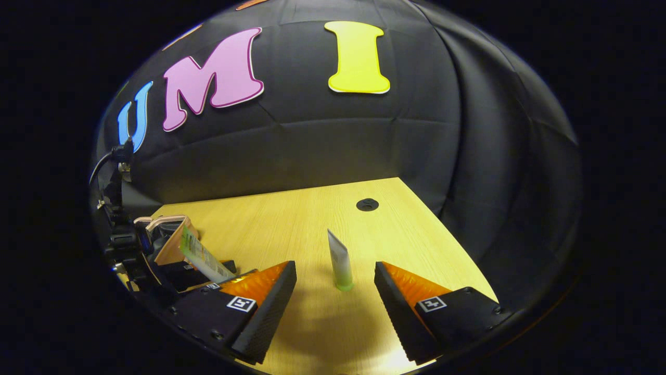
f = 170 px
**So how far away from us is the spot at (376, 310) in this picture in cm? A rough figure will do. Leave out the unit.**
16

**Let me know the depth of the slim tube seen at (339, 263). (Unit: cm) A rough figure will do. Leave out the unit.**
16

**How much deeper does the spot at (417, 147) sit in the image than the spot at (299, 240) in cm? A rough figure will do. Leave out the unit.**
14

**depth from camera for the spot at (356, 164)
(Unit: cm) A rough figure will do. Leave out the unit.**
47

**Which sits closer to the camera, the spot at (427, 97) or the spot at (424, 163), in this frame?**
spot at (427, 97)

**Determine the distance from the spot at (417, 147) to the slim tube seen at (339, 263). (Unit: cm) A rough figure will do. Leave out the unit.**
45

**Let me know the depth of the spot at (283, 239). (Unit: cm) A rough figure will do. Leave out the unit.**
32

